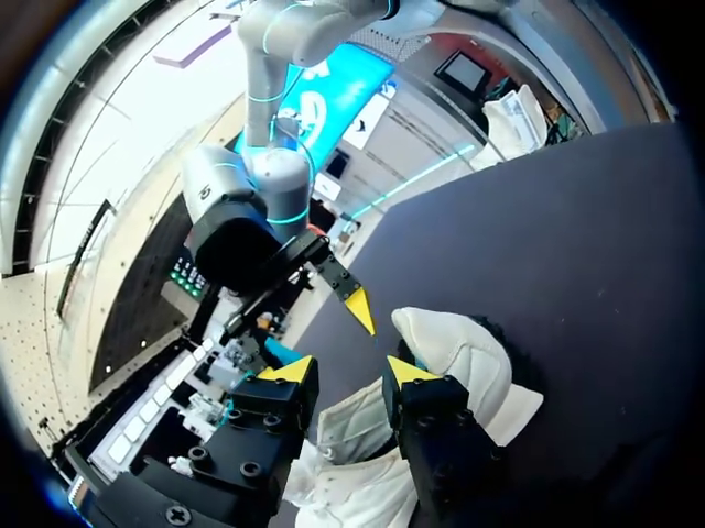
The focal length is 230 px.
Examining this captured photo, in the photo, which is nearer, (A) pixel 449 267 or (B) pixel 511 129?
(A) pixel 449 267

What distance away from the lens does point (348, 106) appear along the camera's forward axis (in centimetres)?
114.0

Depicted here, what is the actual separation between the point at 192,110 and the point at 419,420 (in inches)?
250.35

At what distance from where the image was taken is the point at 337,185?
5.412m

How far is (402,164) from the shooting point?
4030 millimetres

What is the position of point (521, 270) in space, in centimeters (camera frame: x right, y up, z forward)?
(18.1, -0.1, 19.8)

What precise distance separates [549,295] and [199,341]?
7843mm

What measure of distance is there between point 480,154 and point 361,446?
150.4cm

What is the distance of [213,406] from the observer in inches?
173.66

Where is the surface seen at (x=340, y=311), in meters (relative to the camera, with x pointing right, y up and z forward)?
(-0.029, -0.128, 0.696)

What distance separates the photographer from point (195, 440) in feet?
10.008

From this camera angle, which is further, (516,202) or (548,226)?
(516,202)

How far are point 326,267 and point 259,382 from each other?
129 mm

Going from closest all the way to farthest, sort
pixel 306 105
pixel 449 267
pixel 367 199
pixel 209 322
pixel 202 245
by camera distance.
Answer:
pixel 202 245, pixel 449 267, pixel 306 105, pixel 367 199, pixel 209 322

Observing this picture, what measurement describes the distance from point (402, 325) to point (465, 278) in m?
0.205

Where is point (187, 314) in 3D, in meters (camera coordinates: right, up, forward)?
(-4.969, -1.364, 5.780)

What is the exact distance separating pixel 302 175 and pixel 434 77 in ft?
5.511

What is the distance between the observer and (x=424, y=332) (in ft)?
0.371

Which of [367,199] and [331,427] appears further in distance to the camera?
[367,199]

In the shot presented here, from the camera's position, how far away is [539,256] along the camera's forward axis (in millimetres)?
182

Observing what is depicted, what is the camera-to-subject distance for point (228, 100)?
13.560ft

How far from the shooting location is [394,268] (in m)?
0.526

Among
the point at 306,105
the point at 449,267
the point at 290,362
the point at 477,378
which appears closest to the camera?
the point at 477,378
